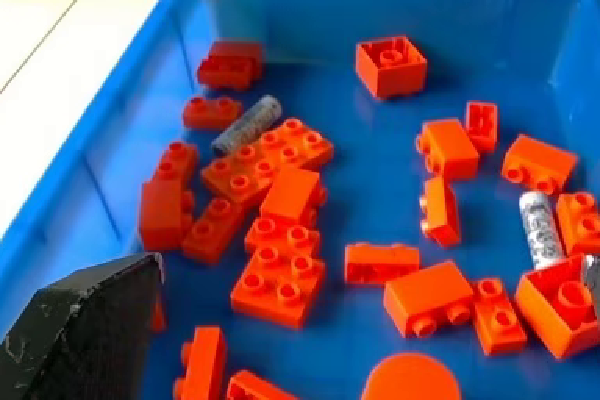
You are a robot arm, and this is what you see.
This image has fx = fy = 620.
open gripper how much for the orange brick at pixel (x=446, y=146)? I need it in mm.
23 mm
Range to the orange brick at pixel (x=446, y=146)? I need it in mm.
297 mm
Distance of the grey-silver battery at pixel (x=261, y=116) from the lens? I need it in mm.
317 mm
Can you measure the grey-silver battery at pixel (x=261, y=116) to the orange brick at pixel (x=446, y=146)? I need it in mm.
94 mm
